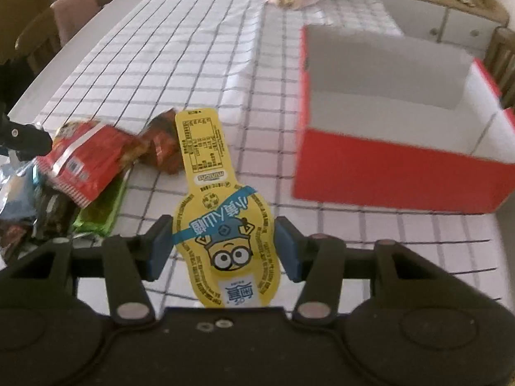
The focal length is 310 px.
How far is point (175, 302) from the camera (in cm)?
25.3
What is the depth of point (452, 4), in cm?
72.6
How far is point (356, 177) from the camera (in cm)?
27.3
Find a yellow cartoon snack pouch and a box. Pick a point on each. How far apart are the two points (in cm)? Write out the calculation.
Yellow cartoon snack pouch: pixel (223, 226), depth ≈ 13.8 cm
Box: pixel (404, 124), depth ≈ 38.9 cm
Difference across the image ≈ 26.8 cm
Depth difference = 38.9 - 13.8 = 25.1 cm
Straight-line distance = √(difference across the image² + depth difference²) = √(26.8² + 25.1²) = 36.7 cm
